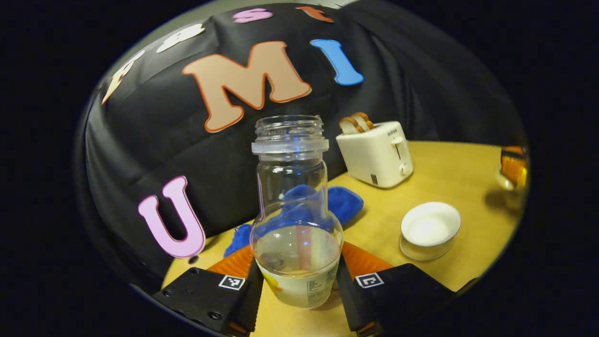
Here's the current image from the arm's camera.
<question>From the camera, how far is the surface at 231,188 in centimetres? No need to be exact. Use a full sentence.</question>
<answer>The camera's distance to the surface at 231,188 comes out to 46 centimeters.</answer>
<question>Which is closer: the surface at 287,284, the surface at 330,77? Use a full sentence.</question>
<answer>In the comparison between the surface at 287,284 and the surface at 330,77, the closer to the camera is the surface at 287,284.</answer>
<question>does the surface at 299,121 exceed 12 centimeters in distance from the camera</question>
<answer>No.</answer>
<question>Taking depth into account, what's the distance between the surface at 414,168 and the surface at 231,188 in centimetres? No need to be exact. Use a full sentence.</question>
<answer>Taking depth into account, the surface at 414,168 and the surface at 231,188 are 59 centimeters apart.</answer>
<question>Is the surface at 210,113 less than 20 centimeters from the camera?</question>
<answer>No.</answer>
<question>What is the depth value of the surface at 339,68 in centimetres? No need to be exact. Use a full sentence.</question>
<answer>Measured from the camera, the surface at 339,68 is 48 centimeters away.</answer>
<question>How far does the surface at 414,168 lie from the point of view of this shot in centimetres? No need to be exact. Use a full sentence.</question>
<answer>The distance between the lens and the surface at 414,168 is 38 centimeters.</answer>
<question>I'm wondering how far the surface at 299,121 is from the surface at 287,284. Answer in centimetres. No need to be exact. Use a full sentence.</question>
<answer>The surface at 287,284 and the surface at 299,121 sit about 12 centimeters from each other.</answer>
